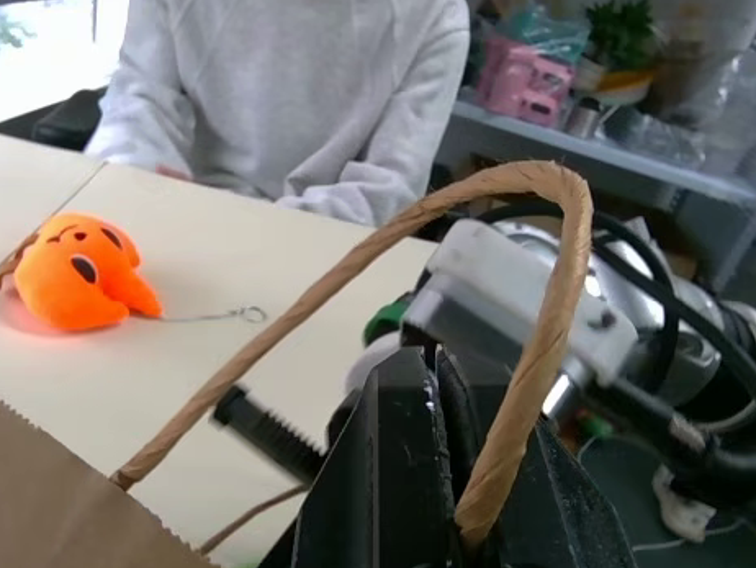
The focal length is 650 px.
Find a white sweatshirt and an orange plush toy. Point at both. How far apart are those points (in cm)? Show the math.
White sweatshirt: at (290, 82), depth ≈ 83.2 cm
Orange plush toy: at (79, 282), depth ≈ 41.6 cm
Offset in the image plane ≈ 29.9 cm
Depth offset = 83.2 - 41.6 = 41.6 cm
Total distance = sqrt(offset in the image plane^2 + depth offset^2) = sqrt(29.9^2 + 41.6^2) = 51.2 cm
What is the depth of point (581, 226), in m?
0.072
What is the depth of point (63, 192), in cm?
57.6
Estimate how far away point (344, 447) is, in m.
0.072
